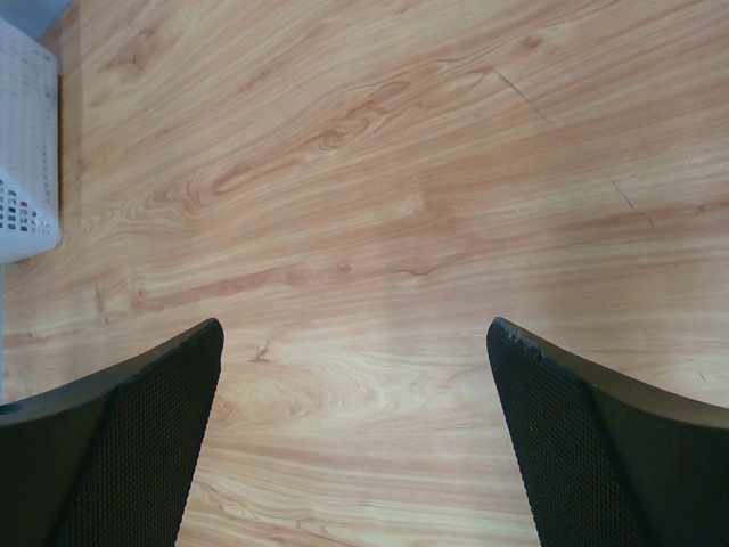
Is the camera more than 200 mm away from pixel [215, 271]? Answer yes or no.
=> yes
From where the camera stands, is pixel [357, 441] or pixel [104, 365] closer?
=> pixel [357, 441]
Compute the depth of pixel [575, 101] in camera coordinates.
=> 236 mm
